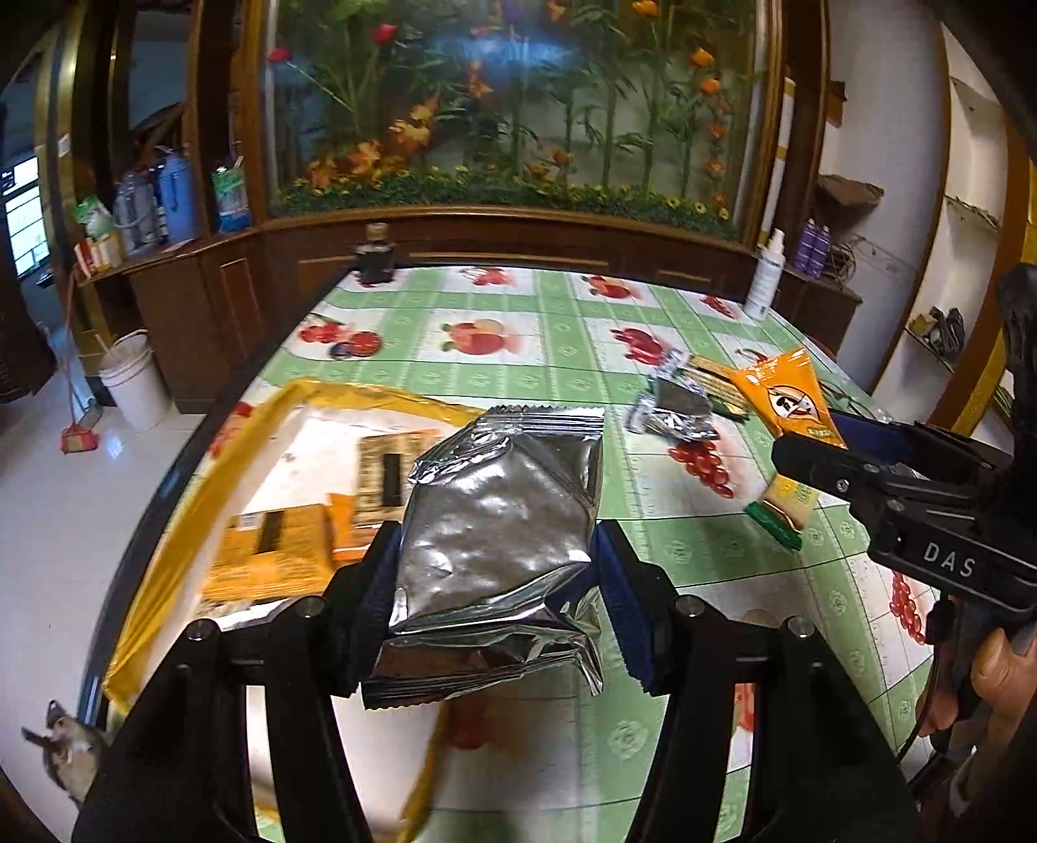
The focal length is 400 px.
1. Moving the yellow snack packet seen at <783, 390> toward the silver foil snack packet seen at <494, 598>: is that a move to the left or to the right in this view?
left
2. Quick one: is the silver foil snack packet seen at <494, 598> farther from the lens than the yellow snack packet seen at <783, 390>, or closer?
closer
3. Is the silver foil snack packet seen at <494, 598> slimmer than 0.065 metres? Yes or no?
yes
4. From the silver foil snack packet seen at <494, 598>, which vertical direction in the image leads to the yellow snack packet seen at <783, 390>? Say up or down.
up
